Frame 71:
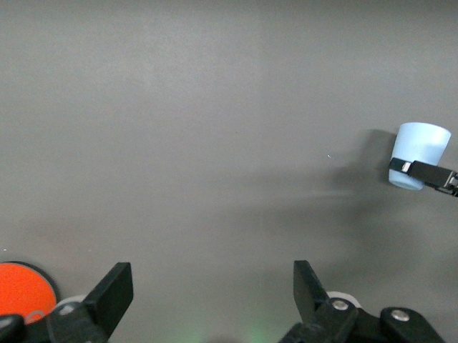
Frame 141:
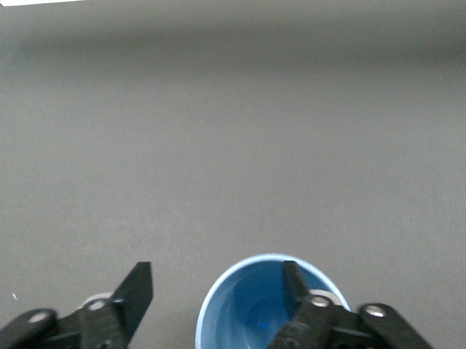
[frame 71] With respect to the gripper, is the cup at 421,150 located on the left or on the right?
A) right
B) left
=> A
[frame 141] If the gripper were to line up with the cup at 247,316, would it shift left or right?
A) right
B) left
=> A
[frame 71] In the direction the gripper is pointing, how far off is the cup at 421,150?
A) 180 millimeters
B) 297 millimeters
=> B
